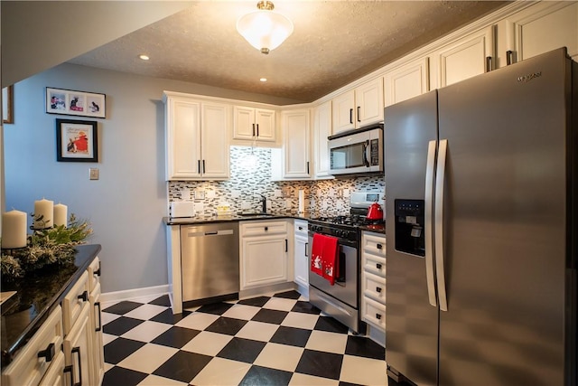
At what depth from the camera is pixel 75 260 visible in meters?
1.36

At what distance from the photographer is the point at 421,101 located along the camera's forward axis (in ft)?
5.31

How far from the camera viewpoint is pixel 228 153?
133 inches

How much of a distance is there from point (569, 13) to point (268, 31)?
1617 millimetres

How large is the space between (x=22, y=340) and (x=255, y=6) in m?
2.15

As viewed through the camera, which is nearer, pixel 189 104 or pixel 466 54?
pixel 466 54

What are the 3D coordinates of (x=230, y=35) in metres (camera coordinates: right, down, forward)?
(-0.48, -1.29, 2.38)

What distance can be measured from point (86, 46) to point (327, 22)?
1.61 meters

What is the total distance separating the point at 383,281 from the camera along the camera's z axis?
7.00 feet

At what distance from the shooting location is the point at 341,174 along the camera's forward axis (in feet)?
9.77

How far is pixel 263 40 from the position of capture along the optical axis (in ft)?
6.26

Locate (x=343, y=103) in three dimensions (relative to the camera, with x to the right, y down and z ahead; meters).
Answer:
(0.57, -0.93, 3.02)

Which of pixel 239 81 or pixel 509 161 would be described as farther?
pixel 239 81

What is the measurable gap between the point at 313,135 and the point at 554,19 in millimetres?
2289

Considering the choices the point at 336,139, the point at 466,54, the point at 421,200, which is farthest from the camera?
the point at 336,139

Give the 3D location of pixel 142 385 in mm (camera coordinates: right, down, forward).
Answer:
(-902, 1183, 1777)

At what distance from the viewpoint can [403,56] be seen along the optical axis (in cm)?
255

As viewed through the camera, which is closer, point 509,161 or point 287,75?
point 509,161

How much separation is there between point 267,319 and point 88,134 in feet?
8.58

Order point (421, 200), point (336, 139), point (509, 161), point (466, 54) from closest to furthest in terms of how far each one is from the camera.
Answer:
1. point (509, 161)
2. point (421, 200)
3. point (466, 54)
4. point (336, 139)

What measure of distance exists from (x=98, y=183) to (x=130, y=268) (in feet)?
3.19

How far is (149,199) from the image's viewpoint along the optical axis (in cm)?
328

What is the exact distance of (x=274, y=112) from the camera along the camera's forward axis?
3625mm
